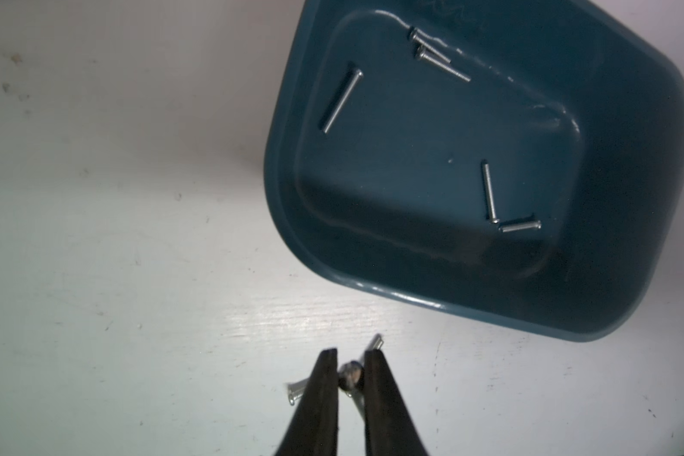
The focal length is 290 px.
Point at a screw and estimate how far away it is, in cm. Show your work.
Pixel: (423, 55)
Endpoints: (417, 49), (459, 78)
Span in pixels = sqrt((459 - 417)^2 + (78 - 49)^2) = 51 px
Physical span ≈ 3.6 cm
Distance = focal length * physical span / span in pixels = 290 * 3.6 / 51 = 20.5 cm
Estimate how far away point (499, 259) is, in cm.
23.1
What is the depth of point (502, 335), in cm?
24.3
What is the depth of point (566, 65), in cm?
19.3
